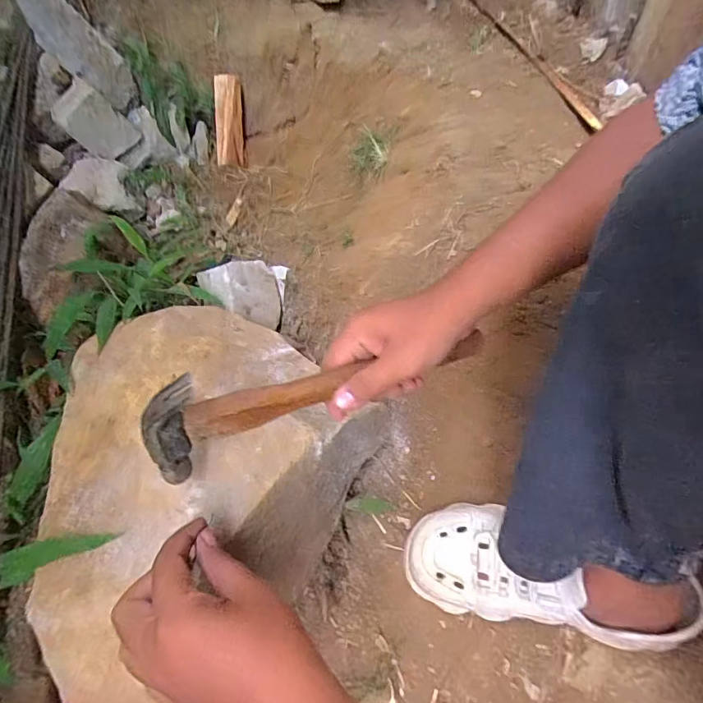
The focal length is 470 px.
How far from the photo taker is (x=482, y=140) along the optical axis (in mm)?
665

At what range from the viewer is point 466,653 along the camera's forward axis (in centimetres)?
48.8

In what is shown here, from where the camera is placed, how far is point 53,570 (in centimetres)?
40.9

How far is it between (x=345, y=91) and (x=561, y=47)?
1.526ft

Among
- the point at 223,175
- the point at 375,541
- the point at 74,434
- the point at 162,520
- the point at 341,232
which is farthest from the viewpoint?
the point at 223,175

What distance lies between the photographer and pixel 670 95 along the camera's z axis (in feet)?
1.05

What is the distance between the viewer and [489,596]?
45.8 cm

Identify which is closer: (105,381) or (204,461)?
(204,461)

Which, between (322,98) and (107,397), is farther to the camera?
(322,98)

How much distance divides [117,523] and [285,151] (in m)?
0.64

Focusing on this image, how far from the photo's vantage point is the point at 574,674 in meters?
0.48

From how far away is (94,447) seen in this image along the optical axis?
1.498ft

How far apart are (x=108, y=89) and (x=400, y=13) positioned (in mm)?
557

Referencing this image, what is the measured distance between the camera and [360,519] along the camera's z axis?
1.793 ft

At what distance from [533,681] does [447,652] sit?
8.7 cm

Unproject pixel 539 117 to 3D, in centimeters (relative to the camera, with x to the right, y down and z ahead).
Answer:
(30.3, -37.6, 76.0)

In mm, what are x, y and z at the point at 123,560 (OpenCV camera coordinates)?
(-188, 173, 391)

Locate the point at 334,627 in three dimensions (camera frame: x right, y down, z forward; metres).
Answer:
(-0.018, 0.292, 0.501)

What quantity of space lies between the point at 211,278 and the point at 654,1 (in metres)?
0.92

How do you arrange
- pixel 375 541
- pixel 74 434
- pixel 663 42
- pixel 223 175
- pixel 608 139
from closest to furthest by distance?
1. pixel 608 139
2. pixel 74 434
3. pixel 375 541
4. pixel 223 175
5. pixel 663 42

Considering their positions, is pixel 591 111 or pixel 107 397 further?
pixel 591 111

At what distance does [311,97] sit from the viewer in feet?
2.71

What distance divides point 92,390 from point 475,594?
43.6cm
